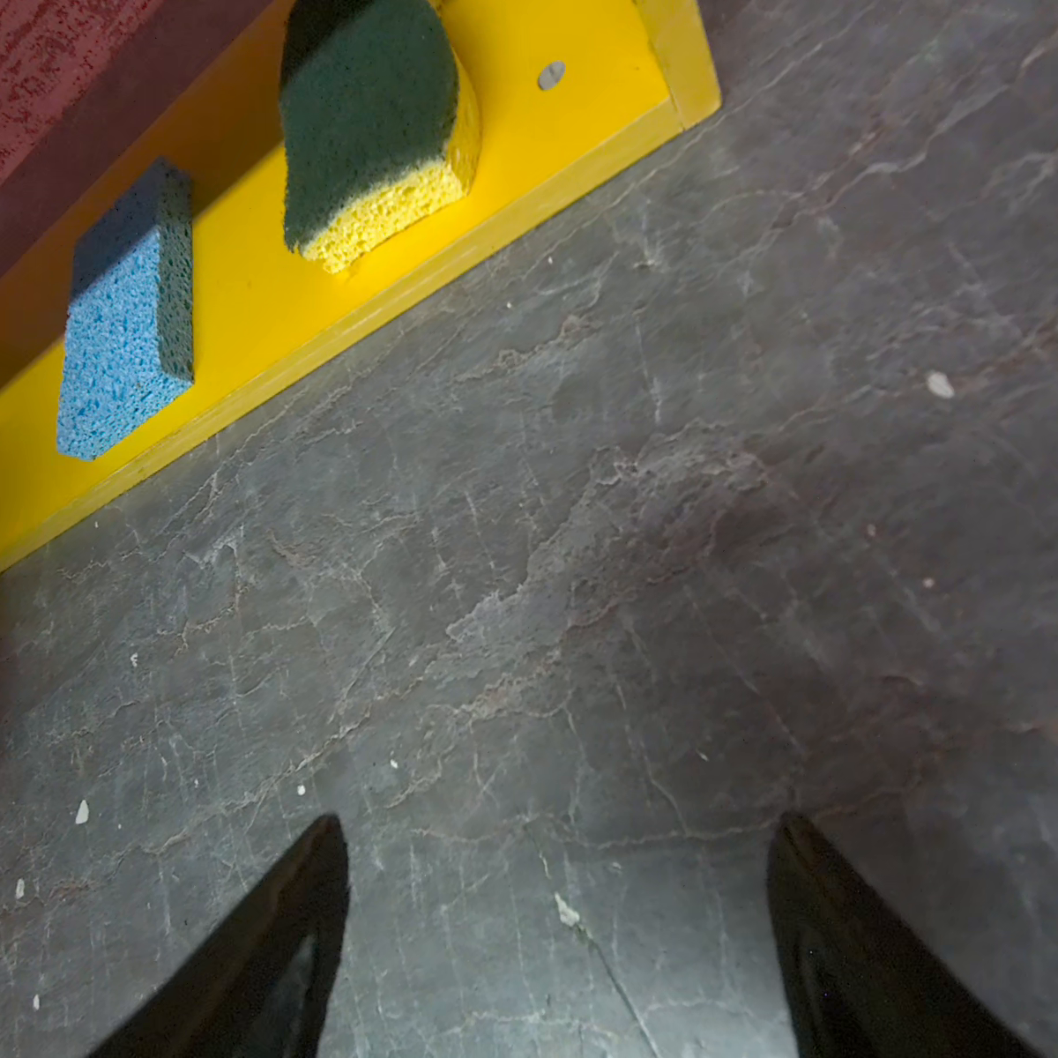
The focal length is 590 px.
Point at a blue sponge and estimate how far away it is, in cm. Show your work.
Pixel: (132, 266)
Edges: (122, 439), (145, 173)
Size in pixels = √((145 − 122)² + (439 − 173)²) = 267 px
Actual size ≈ 12.3 cm
Depth = focal length × actual size / size in pixels = 590 × 12.3 / 267 = 27.2 cm
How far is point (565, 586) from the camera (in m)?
0.16
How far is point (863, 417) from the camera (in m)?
0.13
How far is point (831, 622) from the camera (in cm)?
12.8
